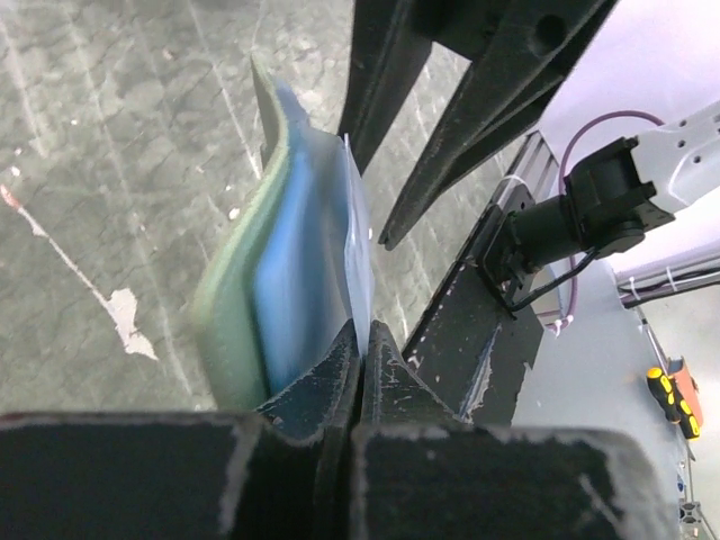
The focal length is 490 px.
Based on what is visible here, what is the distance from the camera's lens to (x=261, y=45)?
0.330 metres

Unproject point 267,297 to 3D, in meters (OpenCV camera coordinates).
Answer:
(-0.018, 0.005, 0.097)

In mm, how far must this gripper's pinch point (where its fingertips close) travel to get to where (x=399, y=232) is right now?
33

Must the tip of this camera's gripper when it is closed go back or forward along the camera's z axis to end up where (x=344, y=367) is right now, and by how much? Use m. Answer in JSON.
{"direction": "back", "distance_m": 0.047}

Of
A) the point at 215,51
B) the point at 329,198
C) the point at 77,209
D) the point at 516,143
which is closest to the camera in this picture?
the point at 329,198

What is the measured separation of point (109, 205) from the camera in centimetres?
22.0

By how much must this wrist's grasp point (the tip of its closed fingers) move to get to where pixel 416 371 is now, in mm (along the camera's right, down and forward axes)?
(36, 51, 181)

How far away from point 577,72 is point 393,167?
42.5 cm

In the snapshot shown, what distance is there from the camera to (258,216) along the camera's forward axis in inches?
4.06

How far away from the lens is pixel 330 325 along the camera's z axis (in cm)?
12.9

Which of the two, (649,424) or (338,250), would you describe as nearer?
(338,250)

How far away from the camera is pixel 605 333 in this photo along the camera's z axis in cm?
63.8

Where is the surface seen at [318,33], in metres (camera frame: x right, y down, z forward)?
(-0.032, -0.186, 0.384)

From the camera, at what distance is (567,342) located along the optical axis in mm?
528

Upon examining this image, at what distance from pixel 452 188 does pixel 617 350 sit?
38.1cm

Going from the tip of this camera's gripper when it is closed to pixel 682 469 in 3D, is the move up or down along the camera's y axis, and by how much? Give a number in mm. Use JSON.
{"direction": "down", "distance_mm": 285}

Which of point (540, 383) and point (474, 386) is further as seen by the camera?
point (540, 383)

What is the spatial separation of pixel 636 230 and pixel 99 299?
0.402 metres

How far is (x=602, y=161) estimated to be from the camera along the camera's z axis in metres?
0.418

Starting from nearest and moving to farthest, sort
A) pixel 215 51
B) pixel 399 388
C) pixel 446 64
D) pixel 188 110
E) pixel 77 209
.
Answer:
pixel 399 388 → pixel 77 209 → pixel 188 110 → pixel 215 51 → pixel 446 64

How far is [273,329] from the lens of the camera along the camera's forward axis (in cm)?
9.8

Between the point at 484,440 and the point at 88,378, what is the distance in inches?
7.74

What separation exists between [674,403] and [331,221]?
0.783m

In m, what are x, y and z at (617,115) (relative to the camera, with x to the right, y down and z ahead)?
(0.363, -0.218, 0.661)

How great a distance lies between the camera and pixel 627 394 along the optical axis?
62.4 centimetres

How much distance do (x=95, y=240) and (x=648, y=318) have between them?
89.2cm

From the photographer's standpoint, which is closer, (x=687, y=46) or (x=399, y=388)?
(x=399, y=388)
